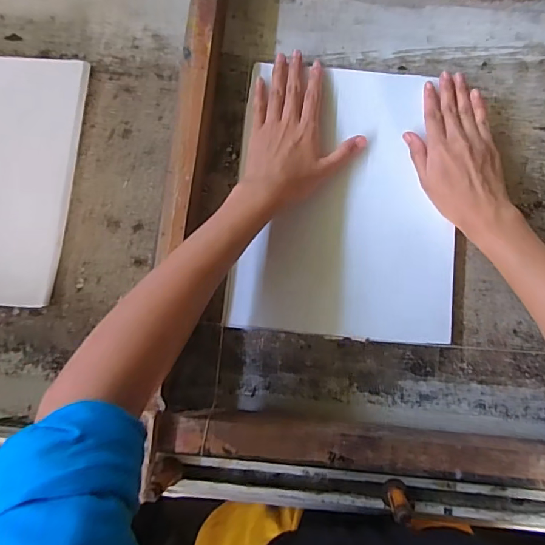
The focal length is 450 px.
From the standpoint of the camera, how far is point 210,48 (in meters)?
0.414

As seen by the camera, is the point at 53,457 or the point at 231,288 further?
the point at 231,288

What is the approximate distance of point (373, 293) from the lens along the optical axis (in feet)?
1.405

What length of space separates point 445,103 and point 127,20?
0.356 m

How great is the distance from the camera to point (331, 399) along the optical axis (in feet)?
1.442

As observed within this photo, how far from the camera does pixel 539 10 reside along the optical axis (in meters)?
0.426

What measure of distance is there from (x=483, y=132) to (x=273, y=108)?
0.207 meters

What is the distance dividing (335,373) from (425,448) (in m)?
0.101

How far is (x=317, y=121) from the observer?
425mm

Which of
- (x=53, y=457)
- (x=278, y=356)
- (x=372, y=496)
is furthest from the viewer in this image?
(x=278, y=356)

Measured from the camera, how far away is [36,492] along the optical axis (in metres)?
0.251

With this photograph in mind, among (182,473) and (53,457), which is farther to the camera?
(182,473)

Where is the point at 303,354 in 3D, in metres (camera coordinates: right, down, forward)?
(0.031, 0.077, 0.442)

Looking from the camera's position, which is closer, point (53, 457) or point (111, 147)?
point (53, 457)

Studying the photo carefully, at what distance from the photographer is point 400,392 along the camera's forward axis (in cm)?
43.0

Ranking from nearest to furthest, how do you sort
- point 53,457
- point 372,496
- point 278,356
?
point 53,457, point 372,496, point 278,356

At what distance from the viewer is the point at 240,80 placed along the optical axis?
1.506 ft

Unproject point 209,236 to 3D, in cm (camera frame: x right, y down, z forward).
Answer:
(-4.9, -3.0, 35.7)

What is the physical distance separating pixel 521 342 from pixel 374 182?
21.0 cm

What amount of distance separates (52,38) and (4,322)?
0.301 m

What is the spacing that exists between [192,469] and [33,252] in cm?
25.3

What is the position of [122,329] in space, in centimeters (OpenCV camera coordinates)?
(-10.0, 3.7, 32.2)

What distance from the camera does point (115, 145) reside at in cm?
47.0
